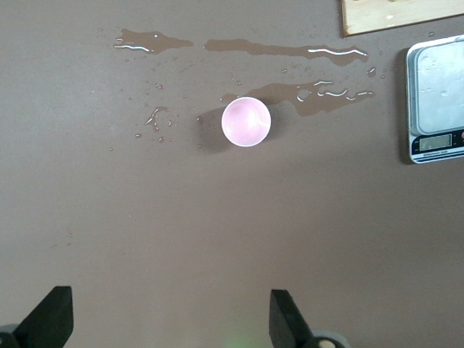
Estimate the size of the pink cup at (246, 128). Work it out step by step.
Physical size ≈ 8.3 cm
Edges: (246, 97), (246, 146)
Apparent size = 146 − 97 = 49 px
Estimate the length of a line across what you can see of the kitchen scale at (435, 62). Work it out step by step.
Physical size ≈ 20.2 cm
Edges: (436, 40), (436, 160)
Apparent size = 160 − 40 = 120 px
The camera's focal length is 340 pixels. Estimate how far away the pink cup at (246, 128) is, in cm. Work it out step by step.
Depth = focal length × physical size ÷ apparent size = 340 × 8.3 ÷ 49 = 57.6 cm
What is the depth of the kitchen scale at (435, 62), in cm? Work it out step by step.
Depth = focal length × physical size ÷ apparent size = 340 × 20.2 ÷ 120 = 57.2 cm
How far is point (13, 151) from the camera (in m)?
0.630
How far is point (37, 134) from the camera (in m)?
0.622
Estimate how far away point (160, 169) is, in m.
0.632
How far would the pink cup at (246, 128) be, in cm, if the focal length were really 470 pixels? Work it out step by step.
Depth = focal length × physical size ÷ apparent size = 470 × 8.3 ÷ 49 = 79.6 cm
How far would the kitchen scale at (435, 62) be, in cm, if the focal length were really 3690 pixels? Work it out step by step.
Depth = focal length × physical size ÷ apparent size = 3690 × 20.2 ÷ 120 = 621.1 cm
